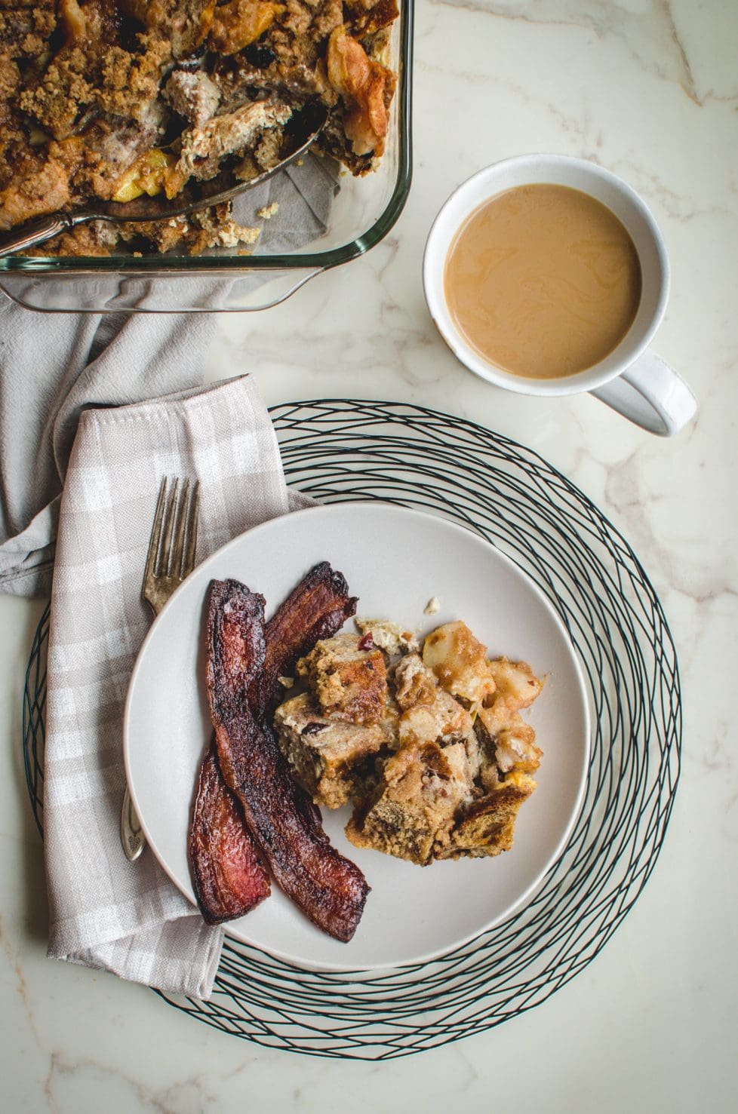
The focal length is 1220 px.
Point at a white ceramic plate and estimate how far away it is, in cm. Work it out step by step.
Location: (401, 596)
Opposite edges: (284, 516), (455, 943)
Size in pixels = sqrt((455 - 284)^2 + (943 - 516)^2) = 460 px
Real size ≈ 22.6 cm
Distance = focal length * real size / size in pixels = 1220 * 22.6 / 460 = 59.9 cm
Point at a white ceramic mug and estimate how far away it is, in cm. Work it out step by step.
Location: (632, 353)
Opposite edges: (476, 175), (681, 427)
Size in pixels = sqrt((681 - 476)^2 + (427 - 175)^2) = 325 px
Real size ≈ 15.4 cm
Distance = focal length * real size / size in pixels = 1220 * 15.4 / 325 = 57.8 cm
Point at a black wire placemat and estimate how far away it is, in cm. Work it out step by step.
Location: (616, 756)
Opposite edges: (429, 1046), (509, 440)
Size in pixels = sqrt((509 - 429)^2 + (1046 - 440)^2) = 611 px
Real size ≈ 32.1 cm
Distance = focal length * real size / size in pixels = 1220 * 32.1 / 611 = 64.1 cm
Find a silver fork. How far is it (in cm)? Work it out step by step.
Location: (161, 587)
Opposite edges: (127, 854), (181, 480)
Size in pixels = sqrt((181 - 127)^2 + (854 - 480)^2) = 378 px
Real size ≈ 18.7 cm
Distance = focal length * real size / size in pixels = 1220 * 18.7 / 378 = 60.4 cm
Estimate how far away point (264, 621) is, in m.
0.60
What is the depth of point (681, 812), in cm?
65.2
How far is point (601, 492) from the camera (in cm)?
65.2
